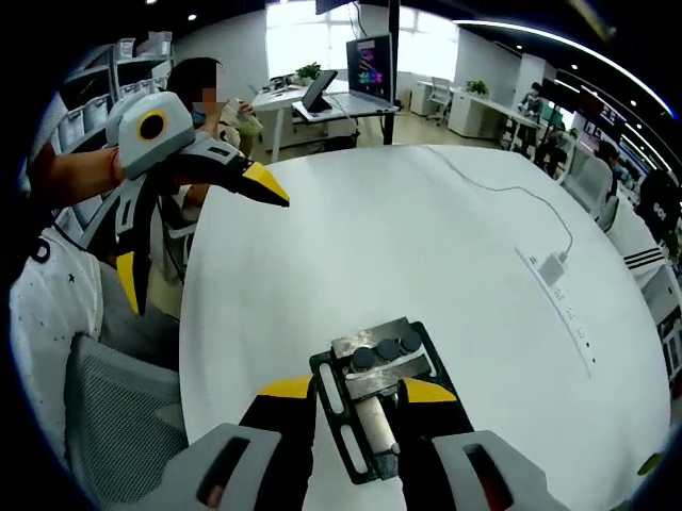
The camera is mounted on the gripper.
Q1. For the point at x=328, y=217 and the point at x=207, y=388, whose distance to the camera is larger?
A1. the point at x=328, y=217

Q2. For the point at x=168, y=299 and the point at x=530, y=167, whose distance to the camera is larger?
A2. the point at x=168, y=299

Q3. For the point at x=185, y=289 and the point at x=391, y=122, whose distance to the camera is larger?
A3. the point at x=391, y=122

Q4. Tell me how far it is between the point at x=328, y=217 and the point at x=391, y=122. Report lengths in inches.
A4. 22.8 inches

